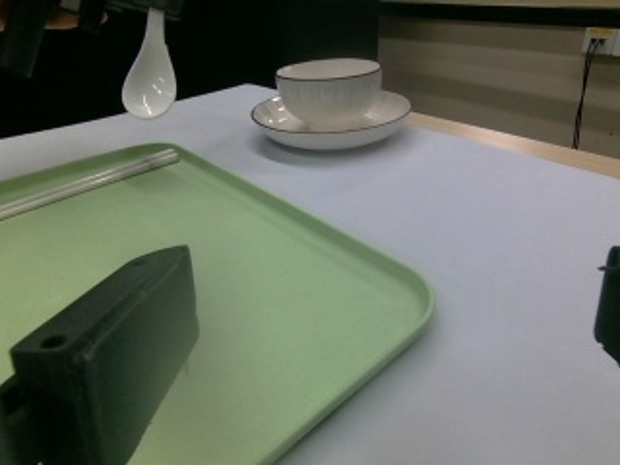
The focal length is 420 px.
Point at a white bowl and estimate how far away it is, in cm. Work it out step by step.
Location: (328, 88)
Endpoints: (279, 93), (376, 93)
Span in the image = 376 − 279 = 97 px
Physical span ≈ 9.9 cm
Distance from the camera = focal length × physical span ÷ span in the image = 420 × 9.9 ÷ 97 = 42.9 cm
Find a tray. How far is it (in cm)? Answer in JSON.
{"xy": [316, 307], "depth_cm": 23.7}
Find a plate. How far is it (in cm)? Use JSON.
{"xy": [353, 134], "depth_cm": 40.8}
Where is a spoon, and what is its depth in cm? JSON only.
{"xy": [148, 92], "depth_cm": 35.3}
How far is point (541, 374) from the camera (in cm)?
19.9
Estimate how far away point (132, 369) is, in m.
0.07
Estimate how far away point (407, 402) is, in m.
0.19
